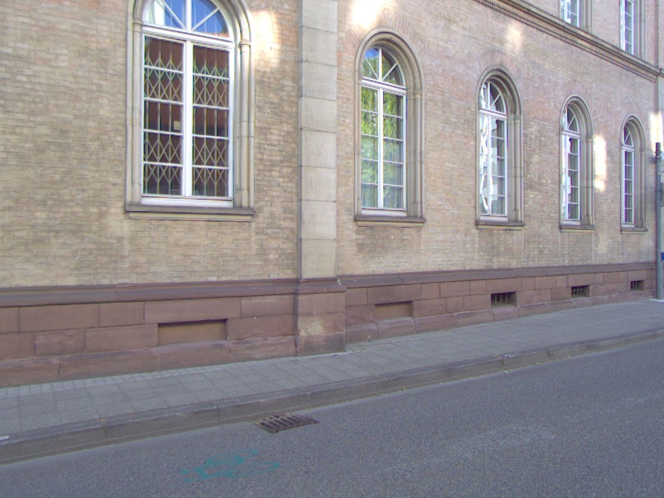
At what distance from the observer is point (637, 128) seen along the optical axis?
47.5 ft

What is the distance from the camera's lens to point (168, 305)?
6.02 m

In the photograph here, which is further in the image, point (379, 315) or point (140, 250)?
point (379, 315)

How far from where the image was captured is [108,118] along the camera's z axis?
565 centimetres

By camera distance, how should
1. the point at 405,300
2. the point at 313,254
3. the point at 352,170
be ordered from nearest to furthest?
the point at 313,254
the point at 352,170
the point at 405,300

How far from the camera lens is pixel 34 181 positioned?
210 inches

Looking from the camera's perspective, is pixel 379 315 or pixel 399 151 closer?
pixel 379 315

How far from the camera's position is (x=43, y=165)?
17.7 ft

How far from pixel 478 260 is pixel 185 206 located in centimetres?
591

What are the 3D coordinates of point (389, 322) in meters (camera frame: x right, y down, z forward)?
(0.87, 1.08, 8.25)

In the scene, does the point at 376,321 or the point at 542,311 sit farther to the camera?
the point at 542,311

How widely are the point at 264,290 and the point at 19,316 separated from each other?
2714 mm

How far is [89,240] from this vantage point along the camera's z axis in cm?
565

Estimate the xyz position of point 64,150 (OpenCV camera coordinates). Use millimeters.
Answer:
(-2842, -1013, 5471)

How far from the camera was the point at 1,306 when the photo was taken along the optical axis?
515cm

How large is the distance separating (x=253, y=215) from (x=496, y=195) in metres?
6.10

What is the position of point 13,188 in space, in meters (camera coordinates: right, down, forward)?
(-3.27, -0.60, 5.25)

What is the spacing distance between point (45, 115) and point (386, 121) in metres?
5.45

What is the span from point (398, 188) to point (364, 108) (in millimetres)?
1418

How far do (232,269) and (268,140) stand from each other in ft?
5.38

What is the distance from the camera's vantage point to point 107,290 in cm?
572

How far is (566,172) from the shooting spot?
510 inches

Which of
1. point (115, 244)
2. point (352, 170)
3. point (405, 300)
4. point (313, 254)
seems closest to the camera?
point (115, 244)
